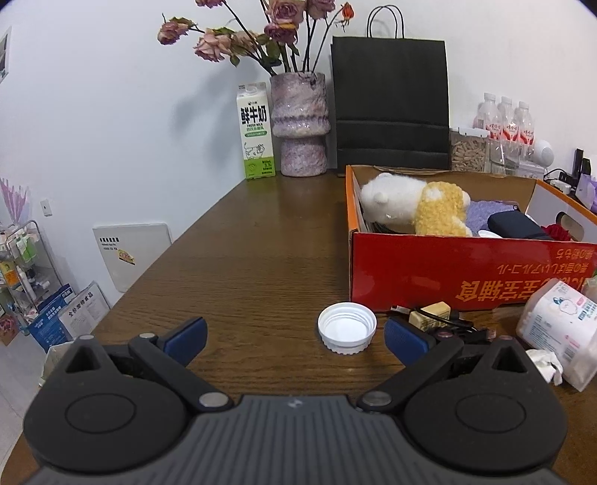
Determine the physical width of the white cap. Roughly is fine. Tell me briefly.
Probably around 4 centimetres.

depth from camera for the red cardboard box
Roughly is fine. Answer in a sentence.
I'd estimate 18 centimetres.

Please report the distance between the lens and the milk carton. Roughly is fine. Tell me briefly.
Approximately 60 centimetres.

